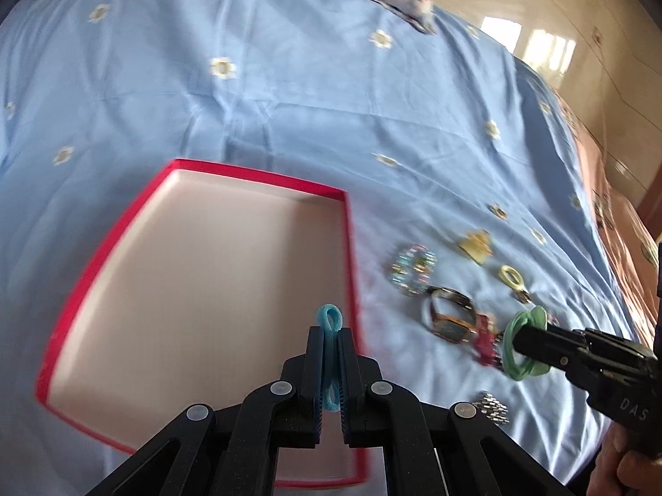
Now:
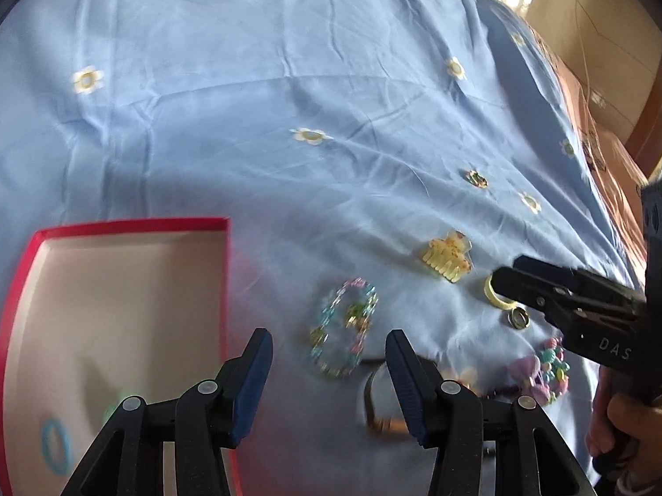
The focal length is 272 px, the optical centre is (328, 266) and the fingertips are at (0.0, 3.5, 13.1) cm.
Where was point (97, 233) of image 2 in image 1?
[235, 176]
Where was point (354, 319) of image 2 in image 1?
[421, 266]
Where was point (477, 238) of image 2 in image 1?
[496, 243]
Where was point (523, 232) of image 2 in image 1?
[529, 248]
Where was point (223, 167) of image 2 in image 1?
[331, 164]
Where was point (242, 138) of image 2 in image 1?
[341, 150]
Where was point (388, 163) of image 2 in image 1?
[439, 189]
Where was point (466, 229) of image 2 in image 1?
[489, 236]
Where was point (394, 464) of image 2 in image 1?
[448, 355]
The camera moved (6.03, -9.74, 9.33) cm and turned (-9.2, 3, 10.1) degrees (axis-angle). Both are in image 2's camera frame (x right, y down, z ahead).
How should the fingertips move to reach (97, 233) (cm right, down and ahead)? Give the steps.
Match in image 1: (235, 176)
Lens distortion: too large to triangulate
Estimated depth ≈ 16.8 cm
Right of the camera ≈ -19.7 cm
Down from the camera ≈ -2.8 cm
Offset = (right, down, depth) − fingertips = (-19.7, -2.8, 16.8) − (0.0, 3.5, 13.1) = (-19.7, -6.3, 3.7) cm
Between the fingers? no
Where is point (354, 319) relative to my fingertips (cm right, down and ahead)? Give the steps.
Match in image 1: (421, 266)
Lens distortion: small
Corrected for the turn = (421, 266) rotated by (9.2, -3, -10.1) degrees = (402, 207)
Disparity in y = 207 − 319 = -112 px
Pixels from centre = 207 − 266 = -59 px
Depth = (focal length × move down − pixels from centre × move ahead) ÷ disparity = (272 × (-9.74) − (-59) × 9.33) ÷ (-112) = (-2649.28 − (-550.47)) ÷ (-112) = -2098.81 ÷ (-112) = 18.7 cm
Right of the camera = (x − centre x) × depth ÷ focal length = (354 − 328) × 18.7 ÷ 272 = 1.8 cm
Down from the camera = (y − centre y) × depth ÷ focal length = (319 − 266) × 18.7 ÷ 272 = 3.6 cm
Offset = (right, down, depth) − fingertips = (1.8, 3.6, 18.7) − (0.0, 3.5, 13.1) = (1.8, 0.1, 5.6) cm
Between the fingers? no
